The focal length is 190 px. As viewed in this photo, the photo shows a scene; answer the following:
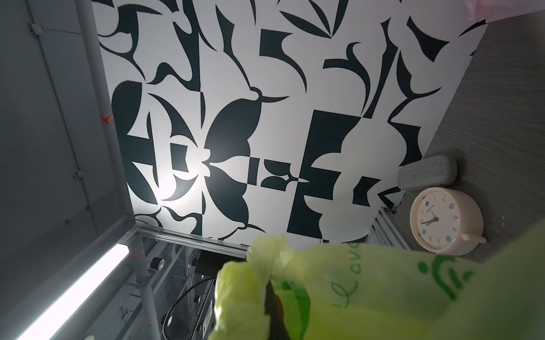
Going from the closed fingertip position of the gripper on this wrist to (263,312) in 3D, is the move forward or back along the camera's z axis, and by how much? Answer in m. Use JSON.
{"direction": "back", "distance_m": 0.018}

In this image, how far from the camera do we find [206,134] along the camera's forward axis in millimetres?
602

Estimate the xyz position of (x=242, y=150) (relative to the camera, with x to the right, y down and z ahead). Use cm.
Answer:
(-6.3, -6.3, 60.9)

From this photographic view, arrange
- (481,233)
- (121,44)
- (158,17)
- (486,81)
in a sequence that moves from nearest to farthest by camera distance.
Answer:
(481,233) → (486,81) → (158,17) → (121,44)

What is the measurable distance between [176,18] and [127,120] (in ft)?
1.07

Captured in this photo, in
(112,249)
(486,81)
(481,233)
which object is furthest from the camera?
(112,249)

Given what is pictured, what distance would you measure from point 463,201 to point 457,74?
0.32m

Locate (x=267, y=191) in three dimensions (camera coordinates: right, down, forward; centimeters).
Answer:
(1.7, 6.6, 65.8)

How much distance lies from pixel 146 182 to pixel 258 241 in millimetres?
720

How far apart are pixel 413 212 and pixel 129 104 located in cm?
83.0

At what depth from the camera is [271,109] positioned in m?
0.55

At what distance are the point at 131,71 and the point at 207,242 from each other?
602 mm

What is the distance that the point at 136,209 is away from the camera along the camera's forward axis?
76.0 cm

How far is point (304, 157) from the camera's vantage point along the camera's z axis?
59.8cm

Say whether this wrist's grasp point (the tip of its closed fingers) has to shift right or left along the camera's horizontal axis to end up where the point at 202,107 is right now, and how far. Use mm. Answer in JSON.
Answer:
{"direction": "left", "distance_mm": 179}

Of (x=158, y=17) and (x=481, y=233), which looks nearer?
(x=481, y=233)

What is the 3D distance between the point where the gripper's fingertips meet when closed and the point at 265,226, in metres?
0.64

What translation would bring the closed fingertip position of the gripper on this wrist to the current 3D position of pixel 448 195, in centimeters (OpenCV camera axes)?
(35.6, -0.8, 27.0)

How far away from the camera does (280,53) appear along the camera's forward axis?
0.50 m

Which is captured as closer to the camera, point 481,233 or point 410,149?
point 481,233

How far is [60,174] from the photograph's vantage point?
6.861 feet

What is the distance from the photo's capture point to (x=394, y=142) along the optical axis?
1.802 ft

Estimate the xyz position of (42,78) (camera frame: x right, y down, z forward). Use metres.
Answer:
(-2.062, -0.817, 1.782)

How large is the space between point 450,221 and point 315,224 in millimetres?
381

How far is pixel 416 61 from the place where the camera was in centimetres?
46.9

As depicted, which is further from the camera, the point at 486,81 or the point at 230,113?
the point at 230,113

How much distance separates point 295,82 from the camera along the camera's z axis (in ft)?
1.70
